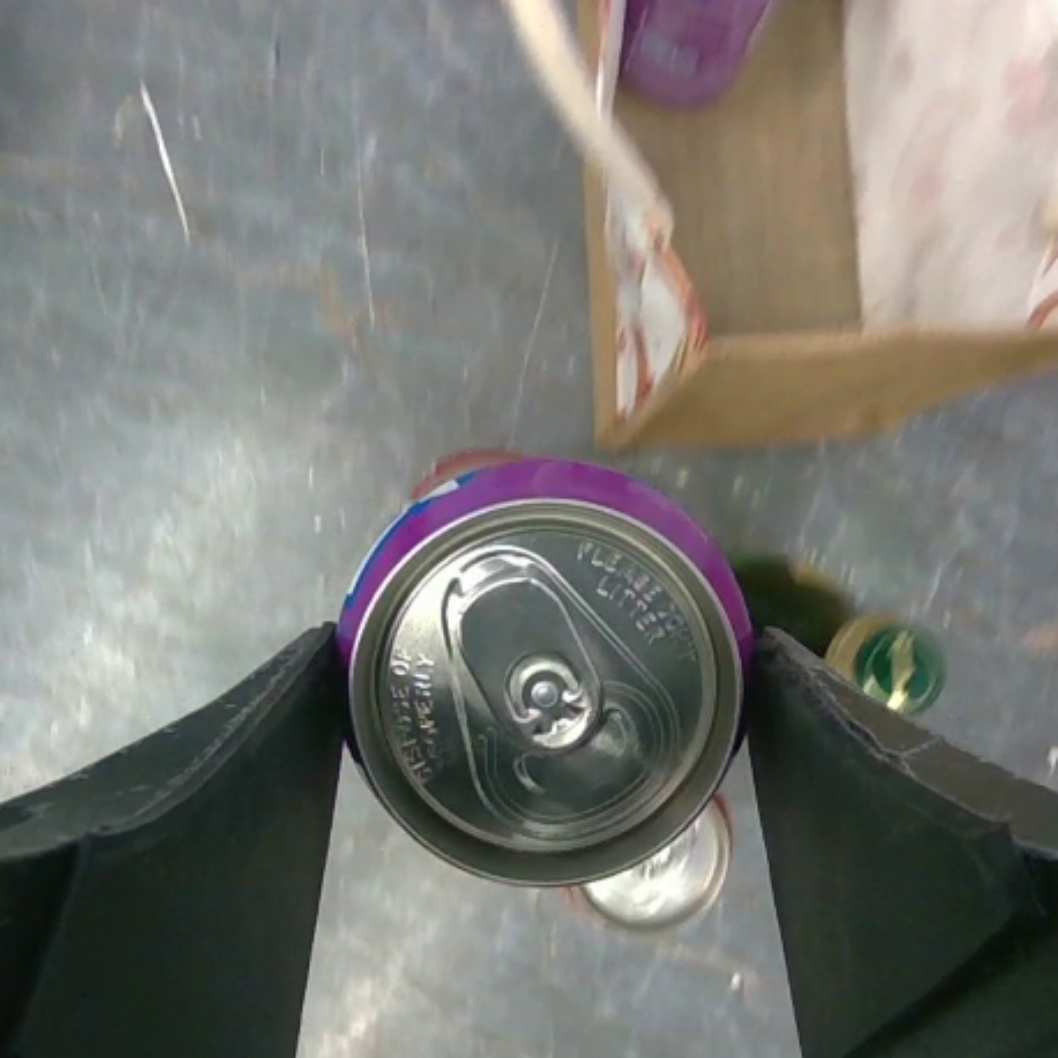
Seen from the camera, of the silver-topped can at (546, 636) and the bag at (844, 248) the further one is the bag.
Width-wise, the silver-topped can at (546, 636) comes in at 0.054 m.
